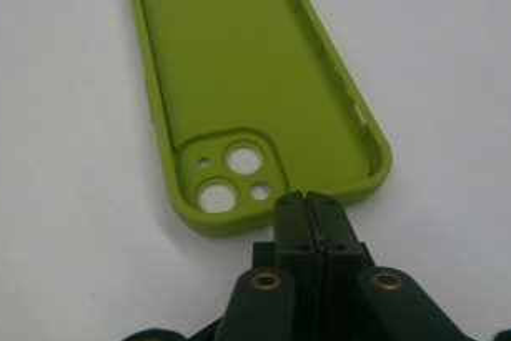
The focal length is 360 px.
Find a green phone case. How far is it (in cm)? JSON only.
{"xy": [255, 98], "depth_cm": 14.6}
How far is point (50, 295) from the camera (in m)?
0.107
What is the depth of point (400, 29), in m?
0.179
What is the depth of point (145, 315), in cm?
10.6
